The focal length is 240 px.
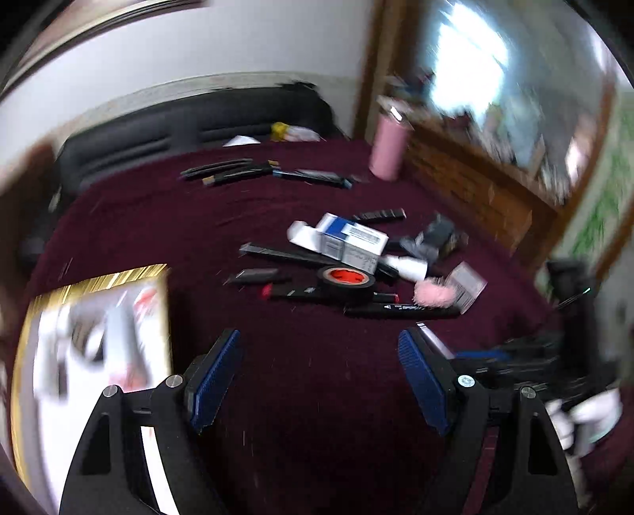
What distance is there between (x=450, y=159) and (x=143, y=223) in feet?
3.714

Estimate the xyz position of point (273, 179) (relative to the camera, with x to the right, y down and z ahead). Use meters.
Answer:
(-0.085, -0.174, 0.447)

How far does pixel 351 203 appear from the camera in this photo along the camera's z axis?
1.343 feet

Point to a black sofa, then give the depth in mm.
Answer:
(178, 123), 997 mm

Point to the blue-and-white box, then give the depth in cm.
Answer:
[348,241], 26.1 cm

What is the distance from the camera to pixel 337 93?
1456 millimetres

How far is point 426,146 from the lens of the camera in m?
0.982

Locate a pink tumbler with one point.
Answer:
(388,146)

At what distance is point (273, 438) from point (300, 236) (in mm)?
228

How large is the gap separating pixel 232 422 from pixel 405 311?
20.2cm

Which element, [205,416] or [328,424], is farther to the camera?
[328,424]

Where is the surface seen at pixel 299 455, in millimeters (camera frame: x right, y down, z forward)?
(-14, 145, 146)

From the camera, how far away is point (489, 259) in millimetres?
350

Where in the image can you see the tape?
(345, 277)

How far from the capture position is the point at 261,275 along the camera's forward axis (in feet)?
0.859

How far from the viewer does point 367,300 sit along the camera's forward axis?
24.9 centimetres

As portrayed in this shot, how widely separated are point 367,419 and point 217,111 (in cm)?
148.7

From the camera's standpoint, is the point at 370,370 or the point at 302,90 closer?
the point at 370,370

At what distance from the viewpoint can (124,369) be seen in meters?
0.143

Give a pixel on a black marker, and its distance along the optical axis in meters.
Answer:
[400,308], 0.247 meters

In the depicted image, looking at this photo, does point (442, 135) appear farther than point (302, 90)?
No

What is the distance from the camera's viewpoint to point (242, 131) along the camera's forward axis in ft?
3.926

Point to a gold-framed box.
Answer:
[94,341]
